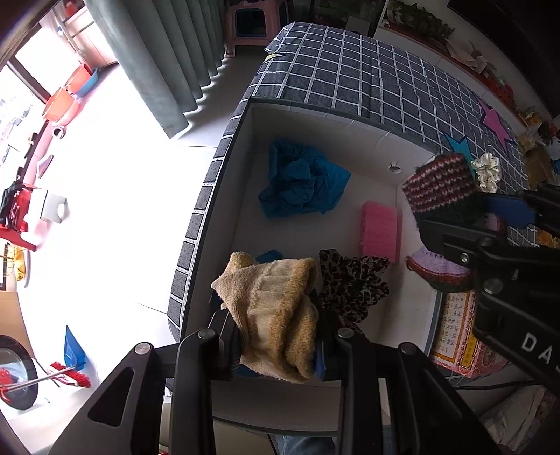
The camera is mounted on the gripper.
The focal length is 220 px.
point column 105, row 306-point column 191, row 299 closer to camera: Point column 191, row 299
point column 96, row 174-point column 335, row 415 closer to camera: Point column 335, row 415
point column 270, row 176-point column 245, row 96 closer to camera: Point column 270, row 176
